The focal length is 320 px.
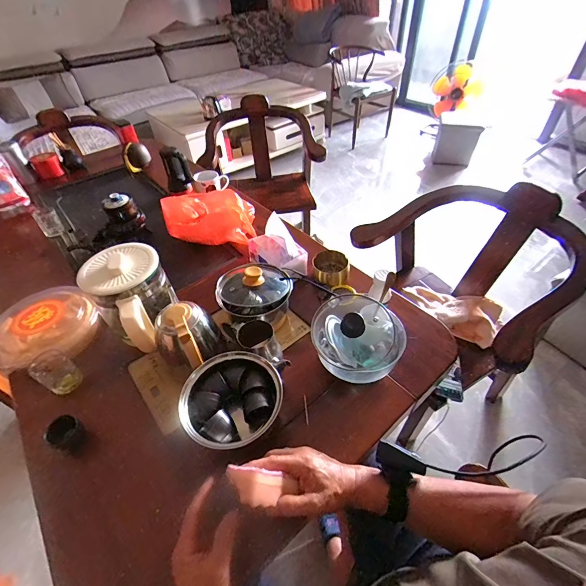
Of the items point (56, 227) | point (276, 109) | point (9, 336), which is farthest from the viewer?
point (276, 109)

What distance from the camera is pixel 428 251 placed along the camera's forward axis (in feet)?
4.333

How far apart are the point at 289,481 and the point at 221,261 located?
24.54 inches

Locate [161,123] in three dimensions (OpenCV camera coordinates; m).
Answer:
(-0.850, -1.099, 2.071)

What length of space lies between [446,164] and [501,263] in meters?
1.174

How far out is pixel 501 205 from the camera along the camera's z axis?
0.944 meters

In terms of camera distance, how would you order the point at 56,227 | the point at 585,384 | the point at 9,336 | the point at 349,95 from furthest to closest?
the point at 349,95, the point at 585,384, the point at 56,227, the point at 9,336

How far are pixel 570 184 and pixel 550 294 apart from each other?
1577 millimetres

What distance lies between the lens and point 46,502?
50.2 cm

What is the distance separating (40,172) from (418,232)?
1.503 metres

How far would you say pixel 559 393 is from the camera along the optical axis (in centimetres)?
115.9

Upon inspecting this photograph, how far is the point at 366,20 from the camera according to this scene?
219.5 cm

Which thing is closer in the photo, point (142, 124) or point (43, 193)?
point (43, 193)

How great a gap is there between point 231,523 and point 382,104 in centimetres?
238.9

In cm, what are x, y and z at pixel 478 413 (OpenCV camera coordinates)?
(68.0, 44.1, 117.1)

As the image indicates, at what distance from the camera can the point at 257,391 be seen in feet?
1.761

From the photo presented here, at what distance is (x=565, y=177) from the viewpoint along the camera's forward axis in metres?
1.808

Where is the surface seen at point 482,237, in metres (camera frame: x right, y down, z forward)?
(0.662, -0.193, 1.119)

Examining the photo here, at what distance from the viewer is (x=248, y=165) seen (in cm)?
223.5

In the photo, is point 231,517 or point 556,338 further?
point 556,338

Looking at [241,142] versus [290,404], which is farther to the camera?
[241,142]

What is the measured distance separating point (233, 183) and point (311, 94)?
1.164m

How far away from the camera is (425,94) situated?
2.232 meters
